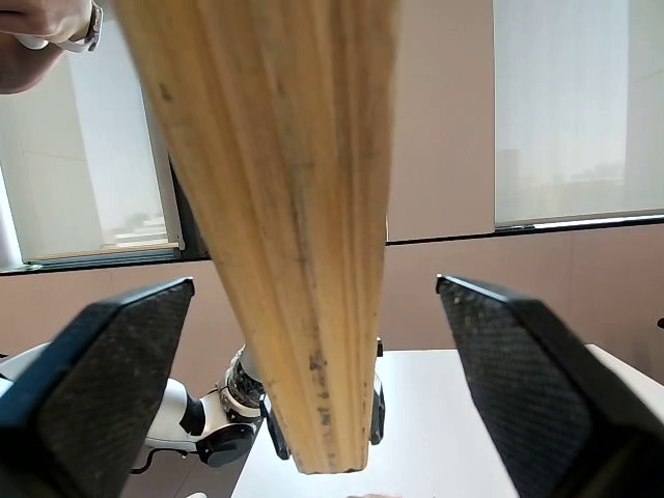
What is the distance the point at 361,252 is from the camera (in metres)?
0.076

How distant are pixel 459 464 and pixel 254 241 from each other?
0.552 m

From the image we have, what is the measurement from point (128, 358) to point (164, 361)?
0.054ft

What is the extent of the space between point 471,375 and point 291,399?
0.062 metres

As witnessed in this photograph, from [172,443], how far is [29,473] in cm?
42.6

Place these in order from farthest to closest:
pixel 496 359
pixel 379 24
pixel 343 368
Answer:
pixel 343 368, pixel 496 359, pixel 379 24

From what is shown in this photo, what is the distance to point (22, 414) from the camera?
0.049 metres

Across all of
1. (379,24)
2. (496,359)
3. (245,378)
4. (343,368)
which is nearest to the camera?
(379,24)

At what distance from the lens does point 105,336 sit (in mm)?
66

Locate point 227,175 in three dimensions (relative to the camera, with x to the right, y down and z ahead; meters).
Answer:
(-0.019, -0.019, 0.064)

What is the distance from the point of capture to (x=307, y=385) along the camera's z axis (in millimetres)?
108

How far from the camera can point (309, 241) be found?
2.89 inches

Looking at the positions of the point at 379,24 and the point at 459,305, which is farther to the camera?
the point at 459,305

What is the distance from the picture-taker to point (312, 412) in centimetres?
12.0

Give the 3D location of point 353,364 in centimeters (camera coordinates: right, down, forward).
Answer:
(1.0, 3.2, 10.2)

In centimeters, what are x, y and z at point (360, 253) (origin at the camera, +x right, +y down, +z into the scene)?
(0.9, -0.3, 7.6)

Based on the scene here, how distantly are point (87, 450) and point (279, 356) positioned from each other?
5.0 centimetres

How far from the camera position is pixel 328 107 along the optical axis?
57 mm

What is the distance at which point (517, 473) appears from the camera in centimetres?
7.0

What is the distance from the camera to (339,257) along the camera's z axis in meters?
0.076

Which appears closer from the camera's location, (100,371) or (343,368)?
(100,371)

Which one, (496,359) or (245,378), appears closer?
(496,359)

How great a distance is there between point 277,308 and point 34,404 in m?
0.051
